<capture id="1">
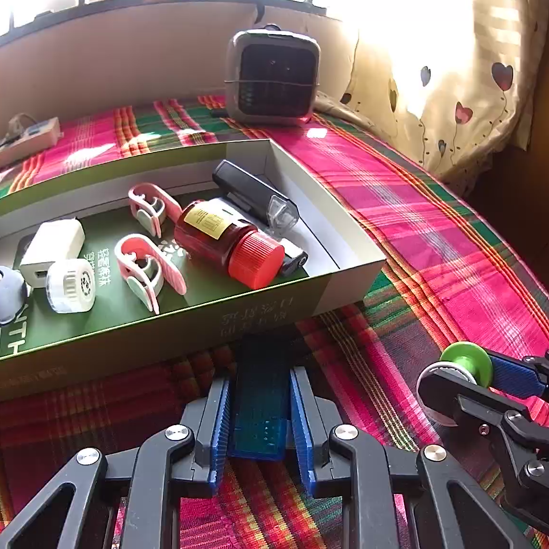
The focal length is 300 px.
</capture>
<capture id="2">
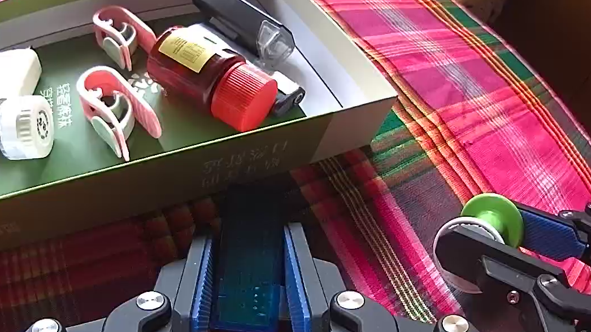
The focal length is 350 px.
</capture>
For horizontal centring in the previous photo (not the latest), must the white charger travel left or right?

right

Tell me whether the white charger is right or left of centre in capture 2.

left

